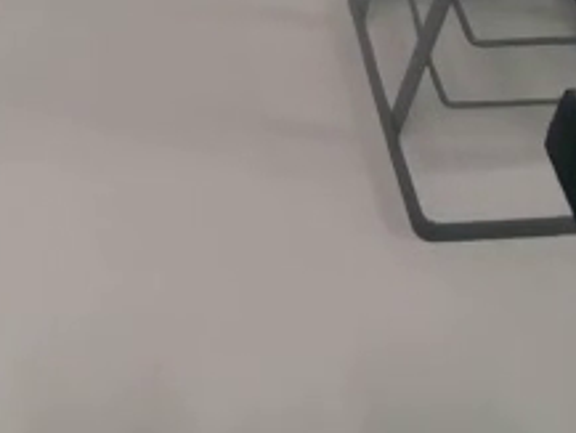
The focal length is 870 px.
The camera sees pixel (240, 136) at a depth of 37.3 cm.
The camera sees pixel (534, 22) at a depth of 43.6 cm.
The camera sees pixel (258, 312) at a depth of 32.4 cm.
